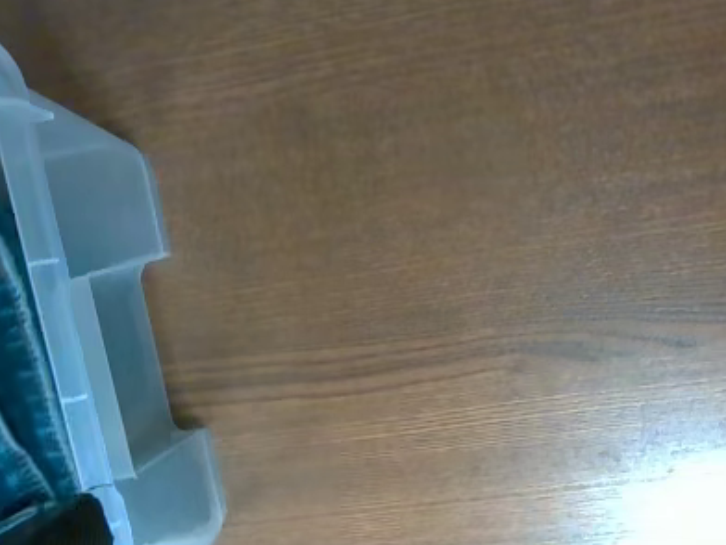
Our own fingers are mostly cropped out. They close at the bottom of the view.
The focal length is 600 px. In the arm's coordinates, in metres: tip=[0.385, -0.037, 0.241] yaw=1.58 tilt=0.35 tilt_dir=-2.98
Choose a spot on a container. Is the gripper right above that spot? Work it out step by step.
Container: pixel (73, 173)
Going straight down, the gripper lands at: (420, 331)
Offset right in the picture ≈ -0.143 m
Offset up in the picture ≈ 0.076 m
Picture right, in the arm's axes = (cos(yaw), sin(yaw)) = (cos(1.58), sin(1.58)) = (-0.009, 1.000)
Picture up, in the arm's axes = (-sin(yaw), cos(yaw)) = (-1.000, -0.009)
Move = offset right × picture right + offset up × picture up = -0.143 × (-0.009, 1.000) + 0.076 × (-1.000, -0.009) = (-0.075, -0.144) m
Target = tip + move = (0.385, -0.037) + (-0.075, -0.144) = (0.310, -0.181) m
Distance to move = √((-0.075)² + (-0.144)²) = 0.162 m
Lined up (within 0.02 m)? 0.162 ≥ 0.02, so no
